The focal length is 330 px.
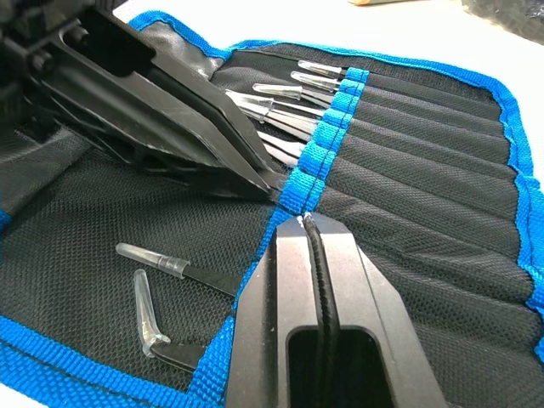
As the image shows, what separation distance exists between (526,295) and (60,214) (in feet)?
0.505

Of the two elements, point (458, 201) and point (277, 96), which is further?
point (277, 96)

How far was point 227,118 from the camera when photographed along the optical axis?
4.48 inches

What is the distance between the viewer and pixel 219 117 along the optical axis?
11.3cm

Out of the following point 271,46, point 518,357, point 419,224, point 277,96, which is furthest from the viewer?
point 271,46

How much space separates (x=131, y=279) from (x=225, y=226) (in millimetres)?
33

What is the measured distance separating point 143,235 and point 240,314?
0.210 feet

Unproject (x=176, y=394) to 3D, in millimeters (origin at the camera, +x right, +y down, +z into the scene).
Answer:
(-23, 46, 79)

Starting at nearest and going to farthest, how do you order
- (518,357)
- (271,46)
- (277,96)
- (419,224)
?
(518,357) → (419,224) → (277,96) → (271,46)

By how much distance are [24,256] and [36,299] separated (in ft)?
0.058

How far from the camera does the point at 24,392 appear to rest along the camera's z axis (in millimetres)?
81

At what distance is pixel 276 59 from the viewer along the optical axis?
0.639 feet

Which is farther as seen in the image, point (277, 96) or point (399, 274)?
point (277, 96)

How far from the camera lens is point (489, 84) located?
0.183 metres

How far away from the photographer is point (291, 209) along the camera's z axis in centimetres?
11.4

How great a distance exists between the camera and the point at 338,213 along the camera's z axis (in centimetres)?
11.4

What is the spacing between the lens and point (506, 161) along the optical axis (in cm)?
14.5

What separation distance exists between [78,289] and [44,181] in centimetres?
4.9

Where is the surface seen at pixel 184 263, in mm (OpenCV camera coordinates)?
(-27, 19, 104)

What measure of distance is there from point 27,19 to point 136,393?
0.101m

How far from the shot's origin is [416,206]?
0.388ft

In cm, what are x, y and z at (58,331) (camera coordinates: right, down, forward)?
(-5.9, 3.5, 9.1)

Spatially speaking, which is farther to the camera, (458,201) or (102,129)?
(458,201)
